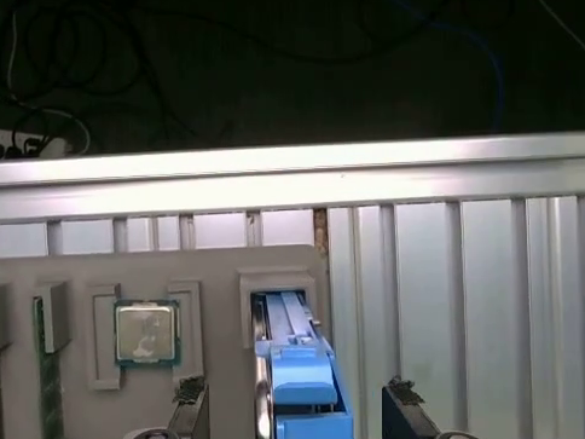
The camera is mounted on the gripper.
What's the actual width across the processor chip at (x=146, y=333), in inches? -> about 1.4 inches
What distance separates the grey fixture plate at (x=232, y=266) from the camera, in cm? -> about 27.4 centimeters
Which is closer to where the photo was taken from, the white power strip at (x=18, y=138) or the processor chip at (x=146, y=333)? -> the processor chip
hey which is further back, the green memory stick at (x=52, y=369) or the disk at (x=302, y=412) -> the green memory stick
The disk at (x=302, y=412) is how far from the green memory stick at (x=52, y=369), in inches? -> about 7.4 inches
